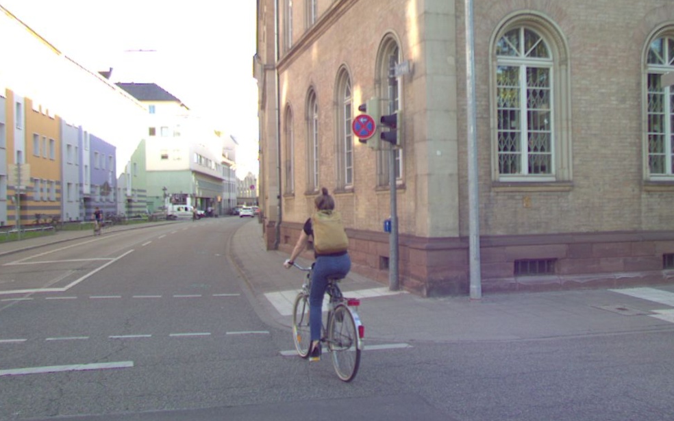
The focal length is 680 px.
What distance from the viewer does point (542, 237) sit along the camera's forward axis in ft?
37.2

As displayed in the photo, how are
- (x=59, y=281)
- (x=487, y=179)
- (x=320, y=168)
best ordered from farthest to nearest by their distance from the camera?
(x=320, y=168) → (x=59, y=281) → (x=487, y=179)

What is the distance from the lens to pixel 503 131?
38.3 ft

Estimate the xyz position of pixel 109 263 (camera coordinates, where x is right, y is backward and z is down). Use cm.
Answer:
(-645, -1965, 146)

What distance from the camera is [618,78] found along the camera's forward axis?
1178 cm

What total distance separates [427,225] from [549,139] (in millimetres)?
2976

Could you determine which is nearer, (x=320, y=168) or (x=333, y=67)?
(x=333, y=67)

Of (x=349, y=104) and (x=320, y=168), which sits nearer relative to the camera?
(x=349, y=104)

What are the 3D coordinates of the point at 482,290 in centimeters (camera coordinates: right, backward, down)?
(221, -1025, 117)

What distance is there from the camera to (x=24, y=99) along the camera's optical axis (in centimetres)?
4148

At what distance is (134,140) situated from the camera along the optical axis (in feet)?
239

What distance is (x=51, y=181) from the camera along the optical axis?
46768 millimetres

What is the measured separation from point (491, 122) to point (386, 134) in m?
1.72

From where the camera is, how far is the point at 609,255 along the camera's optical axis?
11677 millimetres

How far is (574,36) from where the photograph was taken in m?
11.6

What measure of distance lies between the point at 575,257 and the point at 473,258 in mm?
1912

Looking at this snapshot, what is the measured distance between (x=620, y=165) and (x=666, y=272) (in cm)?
201

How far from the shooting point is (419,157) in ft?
36.5

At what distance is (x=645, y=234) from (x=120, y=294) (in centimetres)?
945

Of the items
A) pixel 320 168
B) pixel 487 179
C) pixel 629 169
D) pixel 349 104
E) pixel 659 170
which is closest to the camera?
pixel 487 179

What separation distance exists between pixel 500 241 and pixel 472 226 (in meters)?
1.11

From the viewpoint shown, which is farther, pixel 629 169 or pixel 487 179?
pixel 629 169

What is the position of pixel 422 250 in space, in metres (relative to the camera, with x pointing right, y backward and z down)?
(1.38, -10.85, 0.61)
